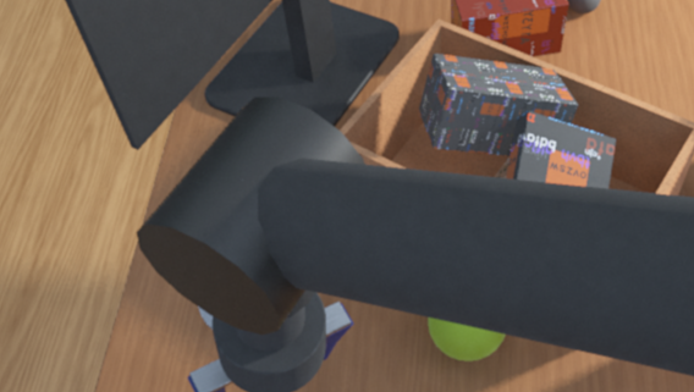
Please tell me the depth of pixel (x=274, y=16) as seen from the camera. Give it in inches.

Roughly 43.9 inches.

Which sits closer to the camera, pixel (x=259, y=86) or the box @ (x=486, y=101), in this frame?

The box @ (x=486, y=101) is closer.

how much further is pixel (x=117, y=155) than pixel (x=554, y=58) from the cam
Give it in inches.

Around 39.5 inches deeper.

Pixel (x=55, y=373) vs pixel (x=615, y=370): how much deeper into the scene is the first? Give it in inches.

Something like 36.5 inches.

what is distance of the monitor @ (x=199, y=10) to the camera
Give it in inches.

32.8 inches.

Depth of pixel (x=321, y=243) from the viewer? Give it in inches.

About 16.2 inches.

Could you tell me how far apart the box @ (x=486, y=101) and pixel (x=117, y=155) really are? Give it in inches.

Approximately 56.0 inches.

